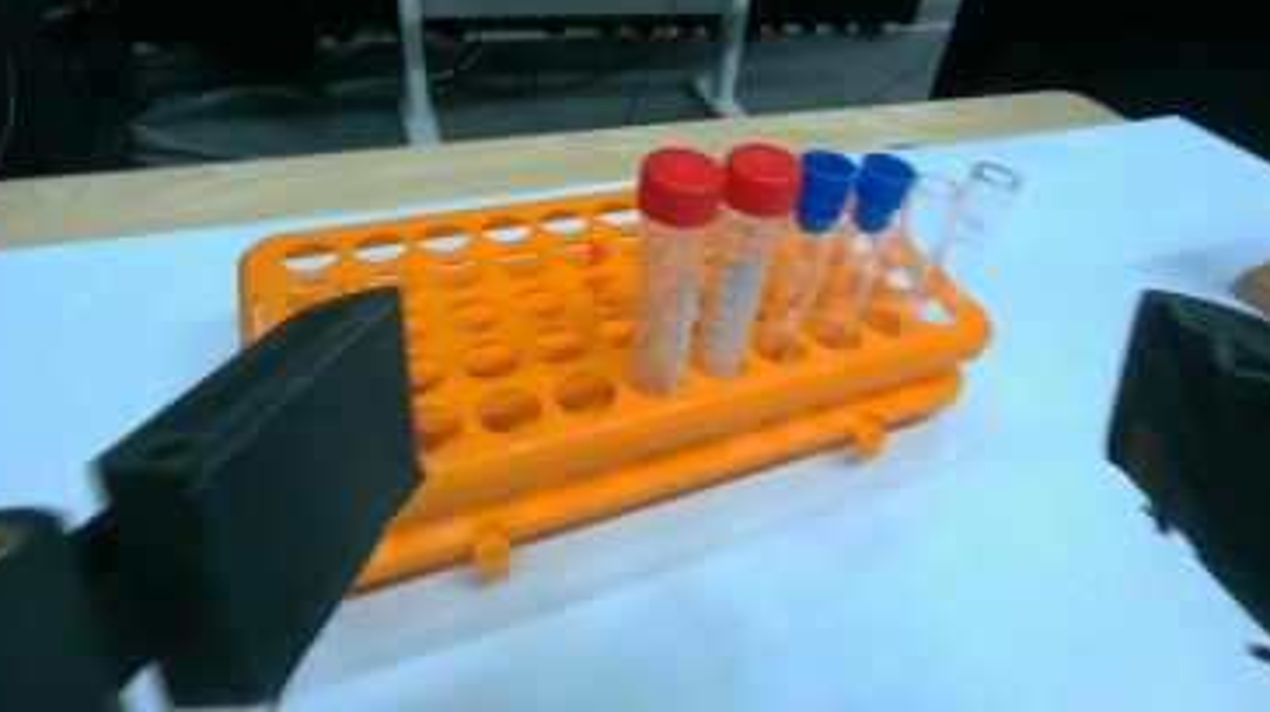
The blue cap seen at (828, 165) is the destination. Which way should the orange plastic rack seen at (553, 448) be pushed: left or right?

right

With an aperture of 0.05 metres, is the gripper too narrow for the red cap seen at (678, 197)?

No

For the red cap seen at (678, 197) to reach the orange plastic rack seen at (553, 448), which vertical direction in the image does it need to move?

down

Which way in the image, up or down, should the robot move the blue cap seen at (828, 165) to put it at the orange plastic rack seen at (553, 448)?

down

